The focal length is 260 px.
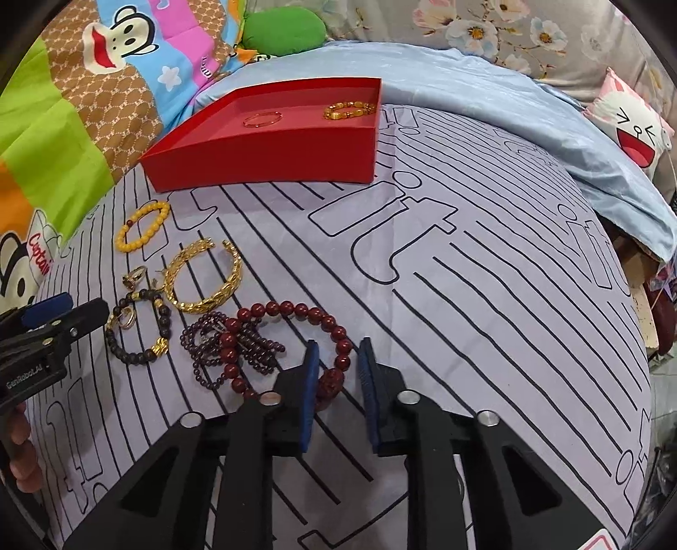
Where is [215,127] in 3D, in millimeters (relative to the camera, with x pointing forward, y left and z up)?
(303, 183, 232)

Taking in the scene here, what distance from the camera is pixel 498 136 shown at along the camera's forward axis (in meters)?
0.281

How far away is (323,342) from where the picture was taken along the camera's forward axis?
0.131m

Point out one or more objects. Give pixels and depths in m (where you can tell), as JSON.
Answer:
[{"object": "red bead bracelet", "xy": [296, 313]}, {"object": "purple bead strand", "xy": [212, 343]}, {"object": "soft striped bedsheet", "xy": [466, 296], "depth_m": 0.139}]

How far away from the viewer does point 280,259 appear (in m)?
0.162

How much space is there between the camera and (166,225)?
19.5 cm

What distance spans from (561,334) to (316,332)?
15.1 centimetres

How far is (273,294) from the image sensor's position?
14.8 cm

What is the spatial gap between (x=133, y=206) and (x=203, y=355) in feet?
0.749

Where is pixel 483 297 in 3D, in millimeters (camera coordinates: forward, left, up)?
(137, -84, -8)

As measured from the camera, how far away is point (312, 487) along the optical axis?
0.296ft

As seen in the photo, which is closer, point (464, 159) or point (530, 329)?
point (530, 329)

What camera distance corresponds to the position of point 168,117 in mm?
344

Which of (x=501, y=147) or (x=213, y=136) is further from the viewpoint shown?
(x=213, y=136)

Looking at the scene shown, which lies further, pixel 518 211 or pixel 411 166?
pixel 411 166

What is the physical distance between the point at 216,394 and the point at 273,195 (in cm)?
15.4

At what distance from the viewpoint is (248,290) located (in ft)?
0.495

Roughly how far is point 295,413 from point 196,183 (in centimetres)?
23.7
